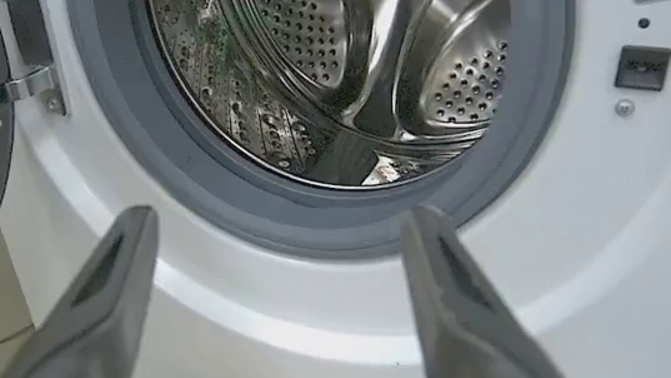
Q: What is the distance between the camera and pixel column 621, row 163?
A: Around 0.345m
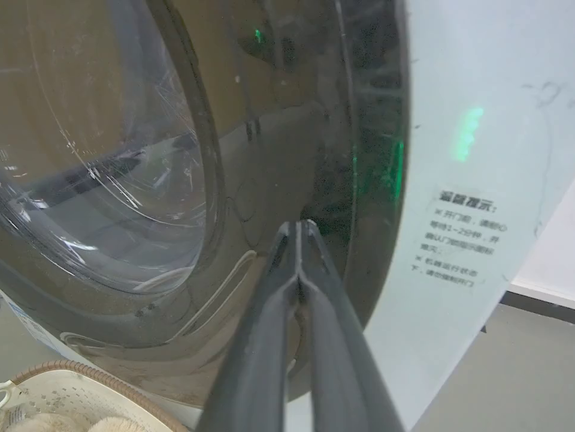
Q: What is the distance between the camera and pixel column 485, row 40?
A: Around 0.088m
